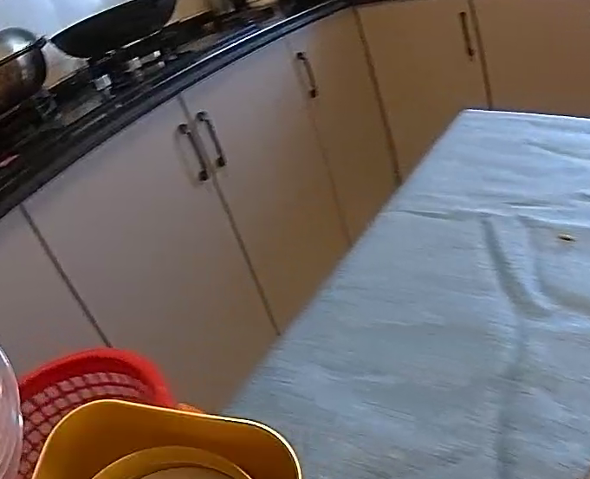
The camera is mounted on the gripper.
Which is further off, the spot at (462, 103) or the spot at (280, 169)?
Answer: The spot at (462, 103).
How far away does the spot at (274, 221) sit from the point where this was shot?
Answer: 1273 mm.
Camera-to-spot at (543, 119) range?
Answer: 513 mm.
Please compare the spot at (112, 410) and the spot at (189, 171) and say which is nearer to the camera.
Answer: The spot at (112, 410).
